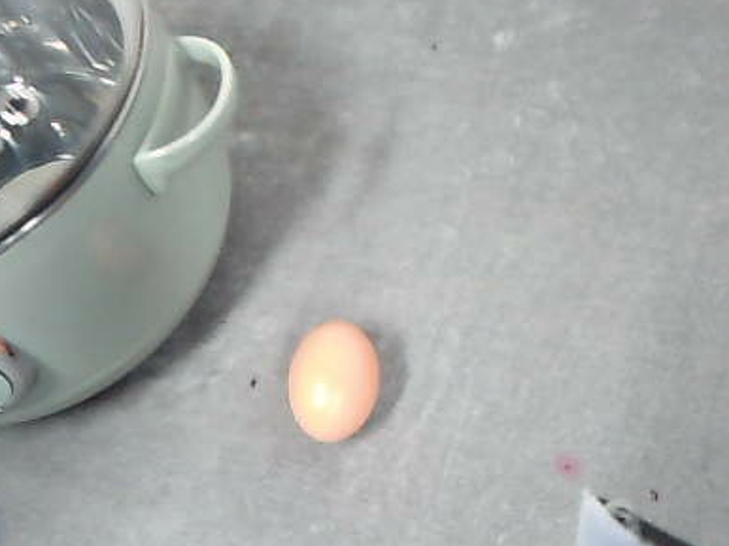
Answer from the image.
The segment joining the grey bench near column 595, row 186 and the egg near column 333, row 380 has a length of 7 inches.
Along the camera's viewing axis, the egg near column 333, row 380 is 15 inches out.
